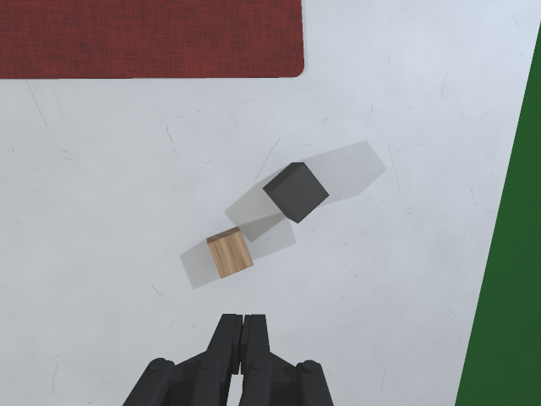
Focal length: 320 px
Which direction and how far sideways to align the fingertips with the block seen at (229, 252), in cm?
2.5 to the left

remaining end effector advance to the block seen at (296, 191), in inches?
5.9

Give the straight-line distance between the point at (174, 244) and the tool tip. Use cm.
17.8

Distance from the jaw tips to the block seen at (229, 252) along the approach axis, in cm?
14.7

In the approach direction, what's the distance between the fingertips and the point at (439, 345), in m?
0.219

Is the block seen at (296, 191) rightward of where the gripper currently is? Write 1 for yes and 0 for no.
1

